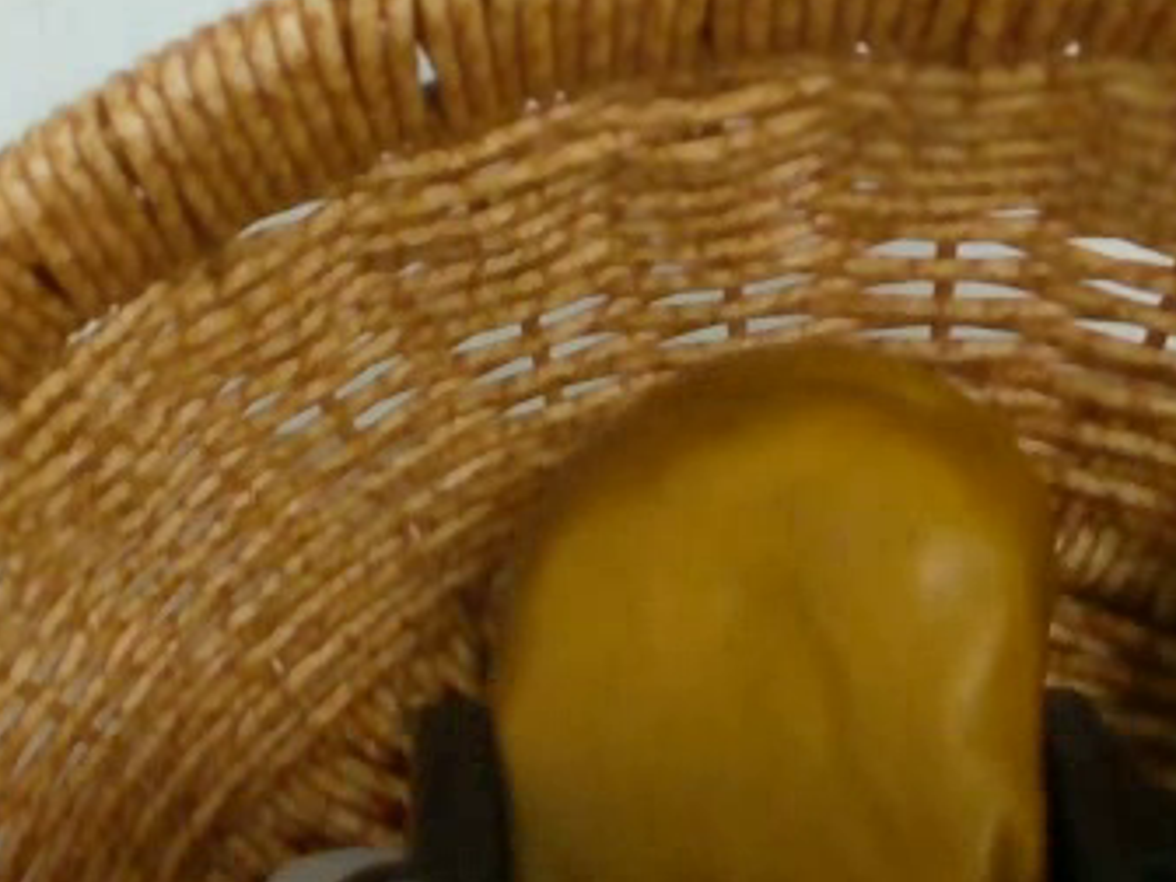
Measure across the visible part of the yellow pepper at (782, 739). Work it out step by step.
Real span ~ 4.4 cm
Edges: (502, 746), (1038, 734)
Apparent span = sqrt((1038 - 502)**2 + (746 - 734)**2) = 536 px
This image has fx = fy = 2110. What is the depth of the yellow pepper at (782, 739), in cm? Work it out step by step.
Distance = focal length * real span / apparent span = 2110 * 4.4 / 536 = 17.3 cm
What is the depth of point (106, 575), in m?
0.23
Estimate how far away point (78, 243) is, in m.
0.20
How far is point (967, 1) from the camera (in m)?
0.18
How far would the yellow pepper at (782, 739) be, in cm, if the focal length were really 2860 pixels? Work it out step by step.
Distance = focal length * real span / apparent span = 2860 * 4.4 / 536 = 23.5 cm
